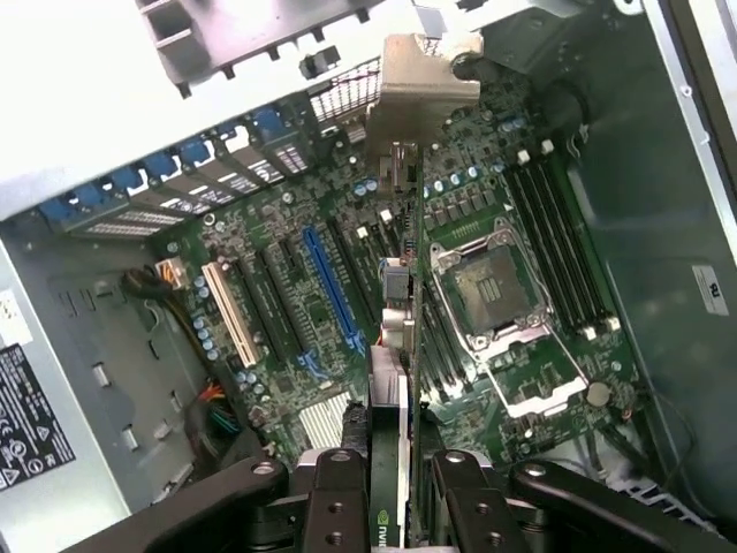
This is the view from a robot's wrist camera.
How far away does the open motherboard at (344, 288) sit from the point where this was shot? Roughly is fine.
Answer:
Approximately 362 millimetres
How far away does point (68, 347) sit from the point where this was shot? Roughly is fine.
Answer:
Approximately 230 millimetres
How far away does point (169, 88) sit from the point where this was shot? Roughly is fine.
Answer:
Approximately 368 millimetres
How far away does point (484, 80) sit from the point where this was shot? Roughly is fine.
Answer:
Approximately 334 millimetres
